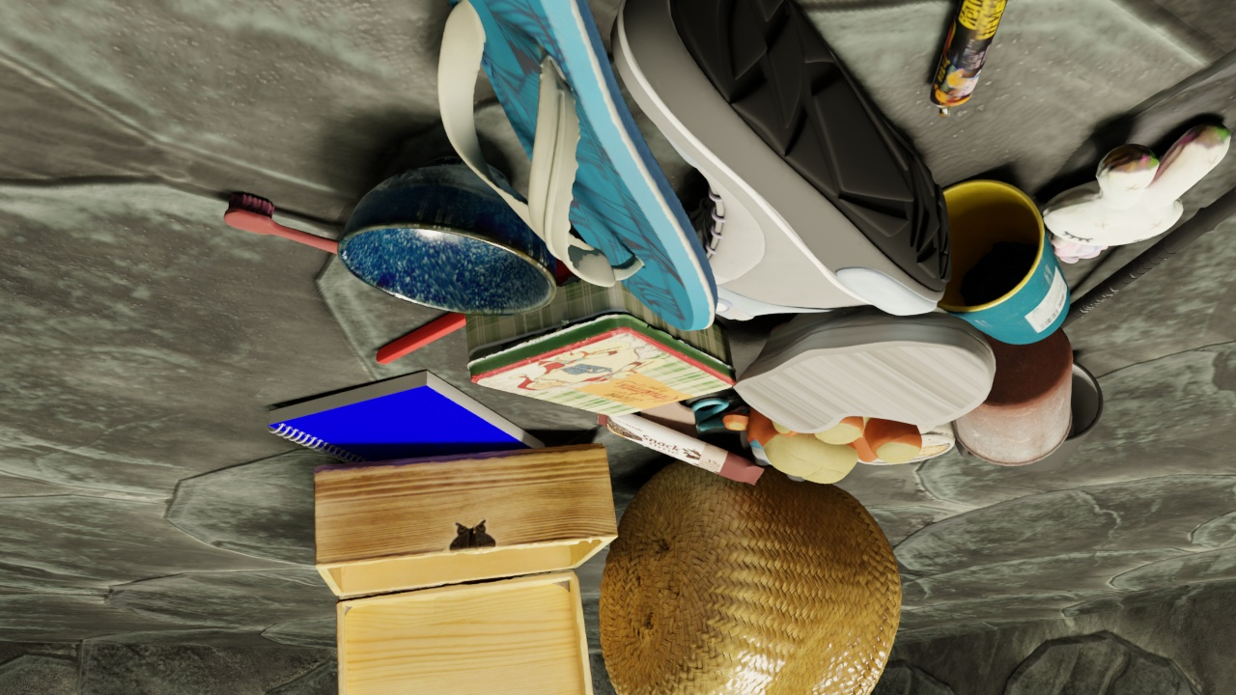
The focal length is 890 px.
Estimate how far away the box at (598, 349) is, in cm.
60.8
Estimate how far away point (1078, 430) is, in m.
0.73
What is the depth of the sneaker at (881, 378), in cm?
57.7
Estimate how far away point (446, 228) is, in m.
0.44
